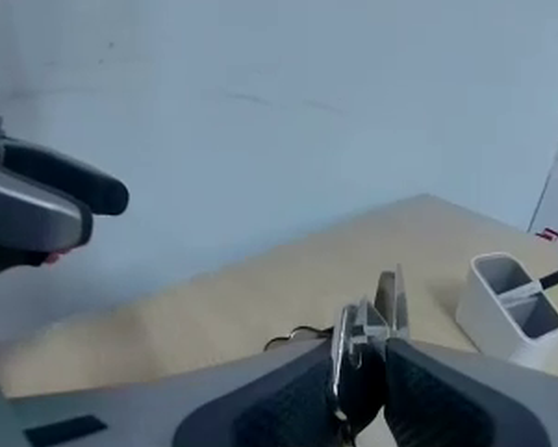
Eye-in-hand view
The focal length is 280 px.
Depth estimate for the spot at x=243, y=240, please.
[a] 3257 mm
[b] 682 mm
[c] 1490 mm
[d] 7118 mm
b

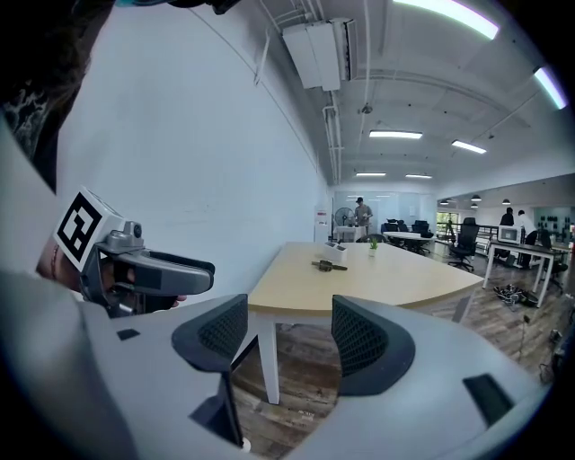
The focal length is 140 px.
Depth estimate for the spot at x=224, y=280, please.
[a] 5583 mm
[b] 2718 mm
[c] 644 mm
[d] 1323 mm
c

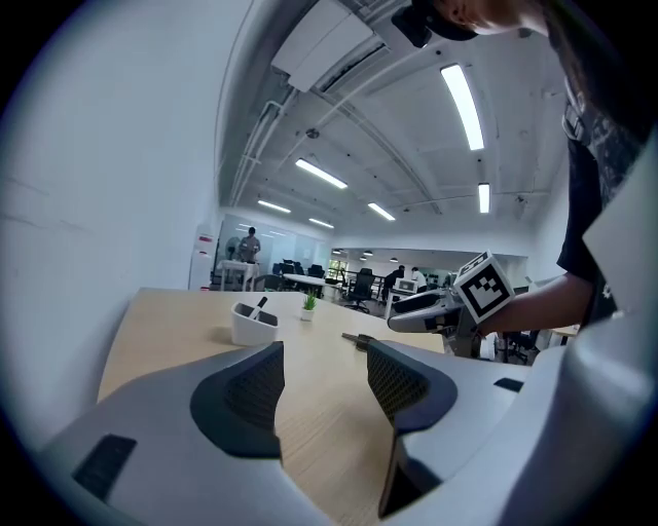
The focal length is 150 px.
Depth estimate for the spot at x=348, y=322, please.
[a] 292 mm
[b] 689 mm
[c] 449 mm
b

